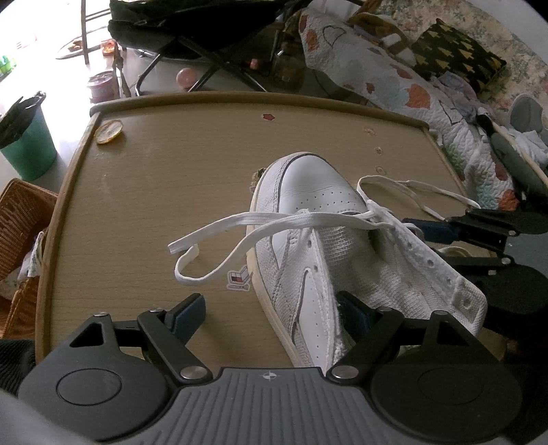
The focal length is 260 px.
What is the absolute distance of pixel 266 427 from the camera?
41 mm

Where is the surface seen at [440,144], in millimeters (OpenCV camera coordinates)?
(505, -277, 606)

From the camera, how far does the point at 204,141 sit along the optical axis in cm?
23.1

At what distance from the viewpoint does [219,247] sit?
0.598ft

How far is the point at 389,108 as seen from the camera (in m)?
0.716

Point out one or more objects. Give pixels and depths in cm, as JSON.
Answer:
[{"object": "table", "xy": [164, 178], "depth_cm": 20.2}]

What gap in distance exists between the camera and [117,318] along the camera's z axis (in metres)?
0.143

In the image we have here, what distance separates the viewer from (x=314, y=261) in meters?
0.119

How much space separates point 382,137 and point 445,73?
903mm

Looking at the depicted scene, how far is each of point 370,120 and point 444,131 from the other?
1.618ft

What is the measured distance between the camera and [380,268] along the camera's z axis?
0.143m

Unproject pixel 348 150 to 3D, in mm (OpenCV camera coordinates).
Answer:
(86, -95, 263)

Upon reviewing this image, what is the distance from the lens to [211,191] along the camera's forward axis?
8.05 inches

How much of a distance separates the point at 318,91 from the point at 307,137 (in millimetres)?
1058

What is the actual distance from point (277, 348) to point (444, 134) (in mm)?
765

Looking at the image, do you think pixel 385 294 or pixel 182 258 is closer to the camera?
pixel 385 294

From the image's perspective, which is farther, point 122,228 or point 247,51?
point 247,51

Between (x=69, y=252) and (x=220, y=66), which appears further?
(x=220, y=66)
